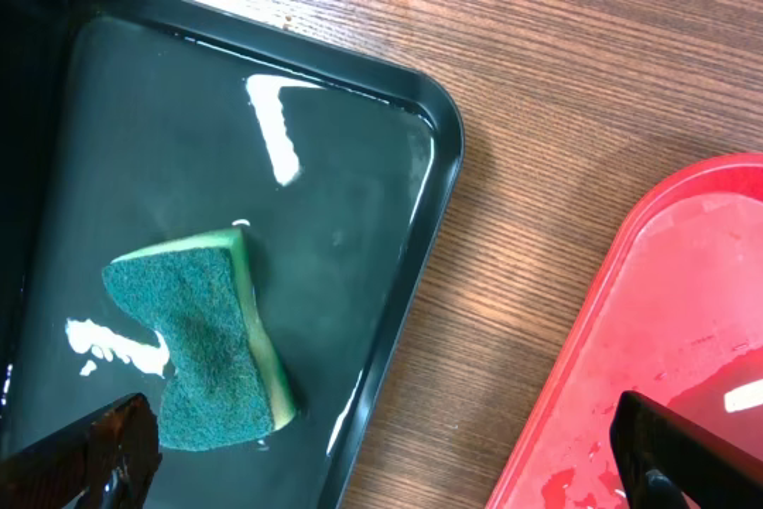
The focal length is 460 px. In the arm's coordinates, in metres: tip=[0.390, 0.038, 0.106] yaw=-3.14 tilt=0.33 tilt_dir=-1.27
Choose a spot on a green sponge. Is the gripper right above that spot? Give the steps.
Green sponge: pixel (178, 284)
Spot straight below the gripper: (408, 297)
Gap right in the picture ≈ -0.092 m
Gap up in the picture ≈ 0.008 m
Picture right, in the arm's axes = (cos(yaw), sin(yaw)) = (cos(-3.14), sin(-3.14)) = (-1.000, -0.002)
Picture up, in the arm's axes = (-sin(yaw), cos(yaw)) = (0.002, -1.000)
Move = gap right * picture right + gap up * picture up = -0.092 * (-1.000, -0.002) + 0.008 * (0.002, -1.000) = (0.092, -0.008) m
Goal = tip + move = (0.390, 0.038) + (0.092, -0.008) = (0.482, 0.030) m
Length of the move = sqrt(0.092^2 + (-0.008)^2) = 0.092 m
Lined up (within 0.02 m)? 0.092 >= 0.02, so no
